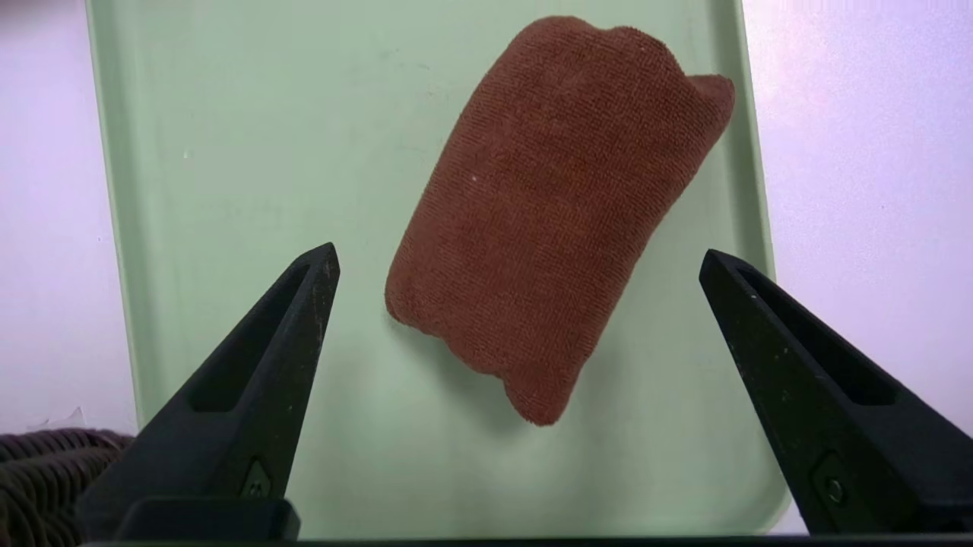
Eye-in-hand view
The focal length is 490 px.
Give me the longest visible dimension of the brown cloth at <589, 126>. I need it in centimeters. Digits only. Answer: 10.6
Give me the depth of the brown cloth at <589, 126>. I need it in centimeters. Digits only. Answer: 13.7
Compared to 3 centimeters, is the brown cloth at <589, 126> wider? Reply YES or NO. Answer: YES
